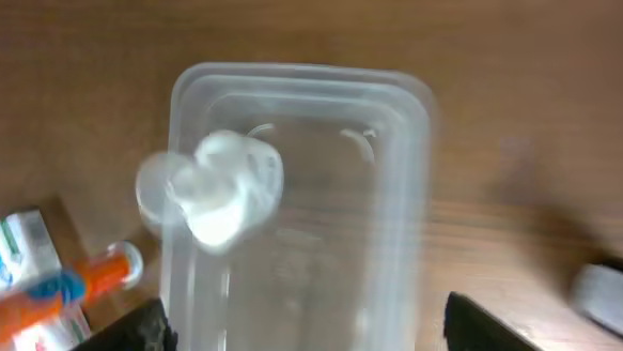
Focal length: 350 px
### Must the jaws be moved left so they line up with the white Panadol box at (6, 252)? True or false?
true

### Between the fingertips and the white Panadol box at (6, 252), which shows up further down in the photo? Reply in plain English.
The fingertips are further down in the photo.

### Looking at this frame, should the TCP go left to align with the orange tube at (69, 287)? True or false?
true

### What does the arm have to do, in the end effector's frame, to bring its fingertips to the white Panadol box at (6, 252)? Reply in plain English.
The fingertips will meet the white Panadol box at (6, 252) after a gripper-frame move of 9.1 inches to the left, 3.5 inches down and 6.2 inches forward.

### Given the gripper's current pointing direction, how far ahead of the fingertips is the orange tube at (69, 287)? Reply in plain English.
Only counting the approach direction, the orange tube at (69, 287) is forward of the fingertip plane by 4.1 inches.

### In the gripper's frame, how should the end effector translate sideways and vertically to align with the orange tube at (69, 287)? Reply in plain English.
The alignment correction needed for the orange tube at (69, 287) in the tool frame is 5.7 inches to the left and 3.0 inches down.

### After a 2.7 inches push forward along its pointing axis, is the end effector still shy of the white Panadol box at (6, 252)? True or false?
true

